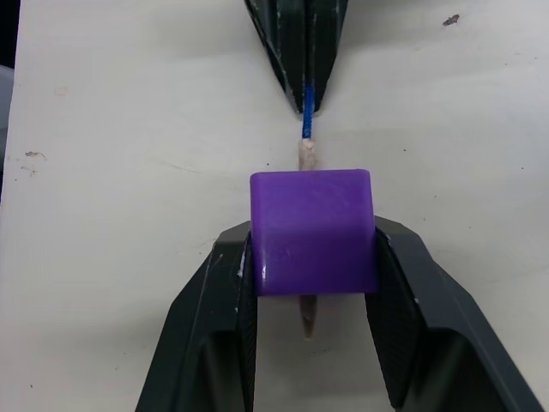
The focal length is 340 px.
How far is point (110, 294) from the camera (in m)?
0.10
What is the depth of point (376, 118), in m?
0.11
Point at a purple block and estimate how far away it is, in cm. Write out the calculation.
Position in the image: (313, 227)
Opposite edges: (251, 234), (374, 230)
Span in pixels = √((374 − 251)² + (234 − 230)²) = 123 px
Real span ≈ 2.8 cm
Depth = focal length × real span / span in pixels = 340 × 2.8 / 123 = 7.7 cm
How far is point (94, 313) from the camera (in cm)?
9.8
